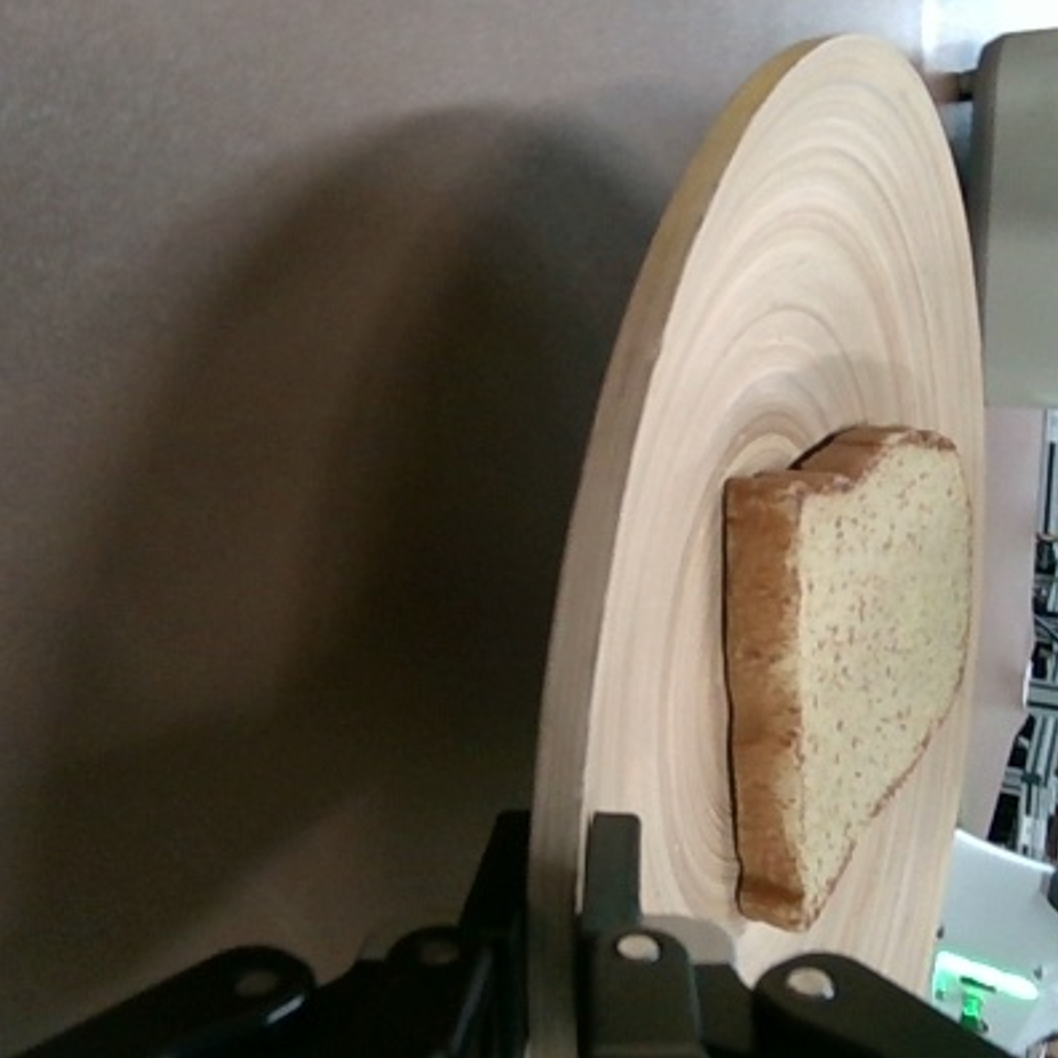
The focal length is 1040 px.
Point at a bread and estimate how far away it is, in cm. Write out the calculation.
Pixel: (848, 543)
Edge pixels: (848, 431), (848, 861)
Apparent size = 861 − 431 = 430 px
Real size ≈ 11.3 cm
Distance from the camera = focal length × real size ÷ apparent size = 1040 × 11.3 ÷ 430 = 27.3 cm
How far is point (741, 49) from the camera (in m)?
0.340
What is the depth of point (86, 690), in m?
0.148
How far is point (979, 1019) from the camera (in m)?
0.836
